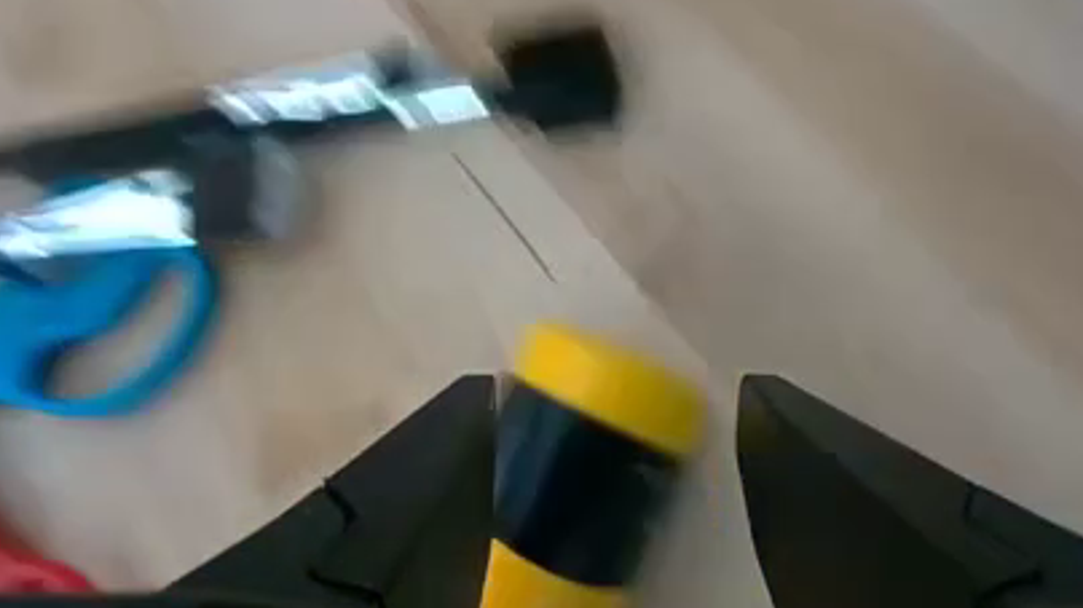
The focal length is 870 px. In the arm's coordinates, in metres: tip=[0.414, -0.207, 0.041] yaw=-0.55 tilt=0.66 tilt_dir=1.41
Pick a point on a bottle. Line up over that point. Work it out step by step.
Bottle: at (577, 491)
Where the gripper would land: (661, 423)
Gap right in the image ≈ -0.013 m
Gap up in the image ≈ -0.010 m
Image right, in the arm's axes = (cos(yaw), sin(yaw)) = (cos(-0.55), sin(-0.55)) = (0.853, -0.523)
Image up, in the arm's axes = (-sin(yaw), cos(yaw)) = (0.523, 0.853)
Move = gap right × image right + gap up × image up = -0.013 × (0.853, -0.523) + (-0.010) × (0.523, 0.853) = (-0.016, -0.002) m
Target = tip + move = (0.414, -0.207) + (-0.016, -0.002) = (0.398, -0.209) m
Distance to move = √((-0.016)² + (-0.002)²) = 0.016 m
Lined up already (within 0.02 m)? 0.016 < 0.02, so yes
